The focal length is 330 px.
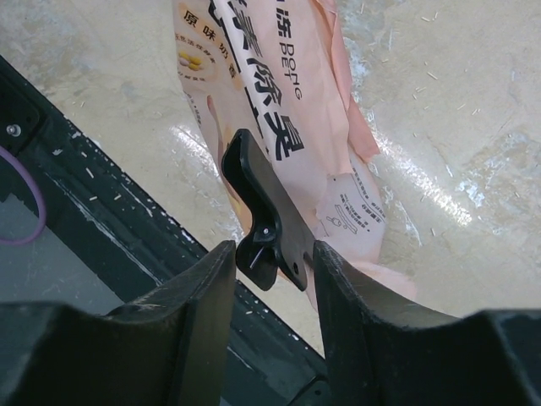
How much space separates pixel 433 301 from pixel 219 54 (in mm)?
298

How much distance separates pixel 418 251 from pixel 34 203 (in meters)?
0.424

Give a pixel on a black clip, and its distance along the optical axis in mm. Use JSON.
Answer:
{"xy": [266, 228], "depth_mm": 145}

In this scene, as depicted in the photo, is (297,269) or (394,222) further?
(394,222)

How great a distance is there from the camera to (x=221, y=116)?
0.773 feet

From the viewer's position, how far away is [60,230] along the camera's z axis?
37.5cm

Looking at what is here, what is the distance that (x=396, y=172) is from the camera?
1.055 feet

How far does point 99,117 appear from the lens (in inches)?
14.18

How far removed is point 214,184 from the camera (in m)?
0.350

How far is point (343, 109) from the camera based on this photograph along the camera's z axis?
0.749 ft

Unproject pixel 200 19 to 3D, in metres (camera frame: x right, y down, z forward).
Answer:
(-0.041, -0.101, 0.177)

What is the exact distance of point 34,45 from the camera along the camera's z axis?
36.1cm

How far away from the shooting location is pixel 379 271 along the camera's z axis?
186 mm

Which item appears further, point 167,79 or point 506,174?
point 167,79

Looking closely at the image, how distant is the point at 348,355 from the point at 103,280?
14.59 inches

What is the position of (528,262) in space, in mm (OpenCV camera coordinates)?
(240, 52, 314)

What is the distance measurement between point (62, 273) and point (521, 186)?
1.615ft

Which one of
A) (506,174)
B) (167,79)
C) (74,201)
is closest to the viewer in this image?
(506,174)

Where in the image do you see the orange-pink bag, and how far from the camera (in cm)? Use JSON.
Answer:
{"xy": [296, 110], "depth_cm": 18.6}
